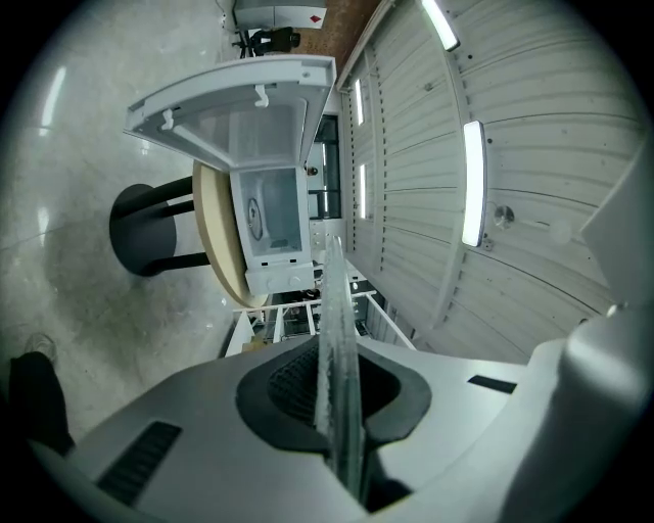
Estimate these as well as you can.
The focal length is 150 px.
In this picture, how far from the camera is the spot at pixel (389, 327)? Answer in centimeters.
172.5 cm
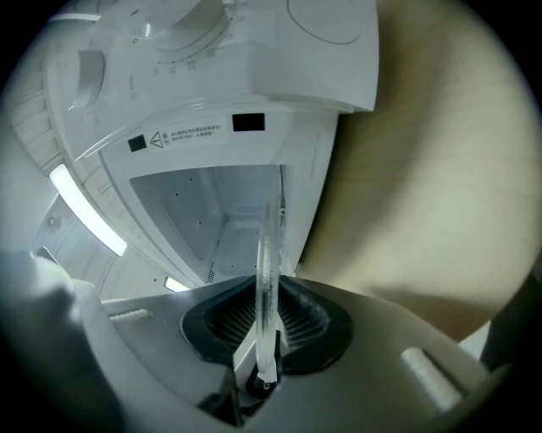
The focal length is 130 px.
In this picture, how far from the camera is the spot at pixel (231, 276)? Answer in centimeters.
28.6 cm
